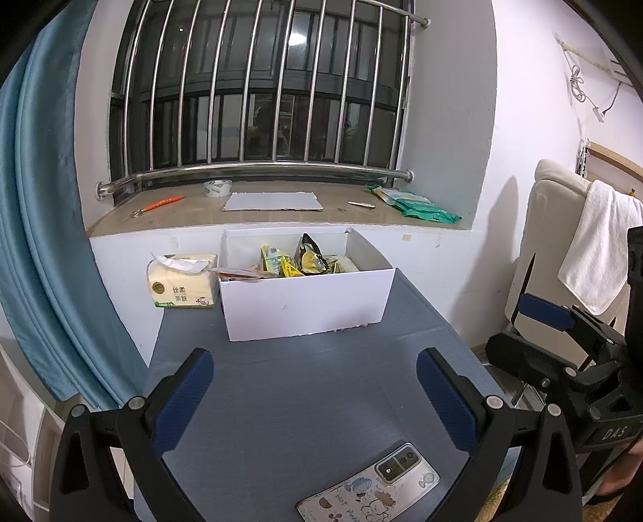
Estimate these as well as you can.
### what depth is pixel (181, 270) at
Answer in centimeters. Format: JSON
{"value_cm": 40.4}

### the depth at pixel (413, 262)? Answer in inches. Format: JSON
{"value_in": 28.3}

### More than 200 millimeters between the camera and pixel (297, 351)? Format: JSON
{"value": true}

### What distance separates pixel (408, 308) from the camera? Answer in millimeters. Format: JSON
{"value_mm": 516}

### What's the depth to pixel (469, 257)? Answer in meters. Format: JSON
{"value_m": 0.781}

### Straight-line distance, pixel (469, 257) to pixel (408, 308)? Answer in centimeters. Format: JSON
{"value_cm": 46.9}

